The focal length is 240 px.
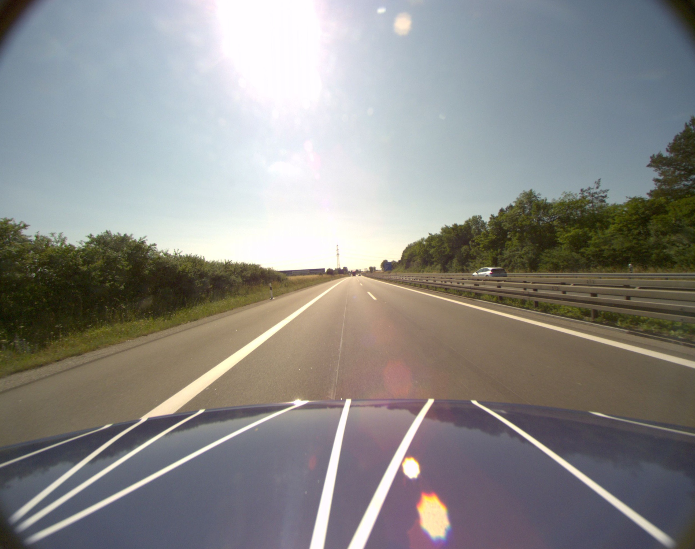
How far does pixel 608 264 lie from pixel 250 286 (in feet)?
112

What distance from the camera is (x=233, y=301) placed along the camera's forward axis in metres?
16.3

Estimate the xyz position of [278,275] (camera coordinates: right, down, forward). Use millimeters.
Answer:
(-9322, -181, 32497)

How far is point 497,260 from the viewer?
41663 millimetres

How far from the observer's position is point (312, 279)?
5142 cm

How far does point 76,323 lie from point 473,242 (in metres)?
58.1

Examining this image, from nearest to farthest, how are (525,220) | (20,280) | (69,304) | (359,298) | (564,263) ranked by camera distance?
(20,280), (69,304), (359,298), (564,263), (525,220)

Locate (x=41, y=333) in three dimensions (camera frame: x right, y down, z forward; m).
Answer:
(-8.54, 1.56, 6.78)

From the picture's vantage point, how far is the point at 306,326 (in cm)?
802

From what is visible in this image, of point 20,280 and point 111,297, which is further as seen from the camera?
point 111,297

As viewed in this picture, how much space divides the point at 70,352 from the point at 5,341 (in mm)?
1329

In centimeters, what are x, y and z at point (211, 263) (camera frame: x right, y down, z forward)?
(-1035, -105, 1838)

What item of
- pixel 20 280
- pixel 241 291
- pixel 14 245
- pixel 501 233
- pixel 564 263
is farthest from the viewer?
pixel 501 233

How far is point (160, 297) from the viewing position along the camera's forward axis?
38.1ft

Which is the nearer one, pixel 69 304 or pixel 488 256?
pixel 69 304

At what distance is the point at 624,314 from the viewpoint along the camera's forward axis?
17.6 feet

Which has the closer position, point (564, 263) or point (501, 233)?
point (564, 263)

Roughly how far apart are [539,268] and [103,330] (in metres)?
40.9

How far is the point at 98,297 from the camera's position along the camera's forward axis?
345 inches

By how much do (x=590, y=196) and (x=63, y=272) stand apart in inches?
1846

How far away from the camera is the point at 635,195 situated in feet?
76.3

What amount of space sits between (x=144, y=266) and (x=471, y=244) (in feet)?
182

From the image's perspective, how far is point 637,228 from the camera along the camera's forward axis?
71.0 ft
